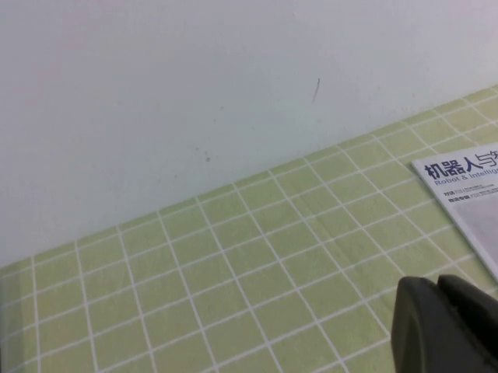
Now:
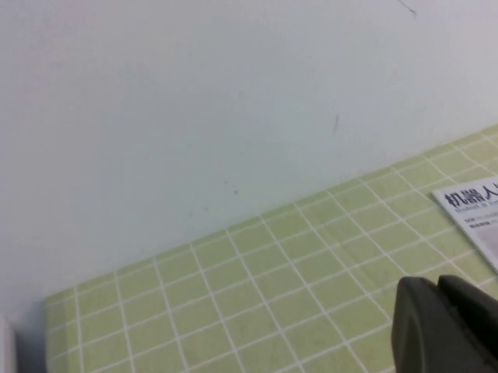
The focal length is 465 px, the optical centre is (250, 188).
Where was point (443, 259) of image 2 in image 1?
[419, 234]
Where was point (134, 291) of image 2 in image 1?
[96, 262]
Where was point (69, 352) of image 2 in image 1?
[25, 330]
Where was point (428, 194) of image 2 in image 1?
[407, 164]
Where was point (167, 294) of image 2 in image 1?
[132, 267]
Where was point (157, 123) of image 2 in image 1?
[118, 83]
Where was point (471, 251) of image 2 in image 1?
[449, 226]
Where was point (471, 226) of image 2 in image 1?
[450, 200]
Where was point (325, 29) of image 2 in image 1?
out of view
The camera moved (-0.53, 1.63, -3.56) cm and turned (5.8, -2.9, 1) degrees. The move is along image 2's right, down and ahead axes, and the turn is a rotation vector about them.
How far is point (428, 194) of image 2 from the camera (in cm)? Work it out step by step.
In image 1: (407, 164)
Lens distortion: small
Without the rotation = (407, 164) rotated by (-5.8, 2.9, -1) degrees = (434, 208)
Parallax in y = 208 - 194 = 14 px
Pixels from centre = 208 - 188 = 20 px
Depth = (focal length * move down - pixels from centre * move ahead) / parallax = (465 * 1.63 - 20 * (-3.56)) / 14 = (757.95 - (-71.2)) / 14 = 829.15 / 14 = 59.2 cm
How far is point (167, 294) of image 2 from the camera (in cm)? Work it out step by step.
In image 1: (132, 267)
Lens distortion: small
Without the rotation = (132, 267) rotated by (-5.8, 2.9, -1) degrees = (156, 317)
Parallax in y = 317 - 294 = 23 px
Pixels from centre = 317 - 188 = 129 px
Depth = (focal length * move down - pixels from centre * move ahead) / parallax = (465 * 1.63 - 129 * (-3.56)) / 23 = (757.95 - (-459.24)) / 23 = 1217.19 / 23 = 52.9 cm
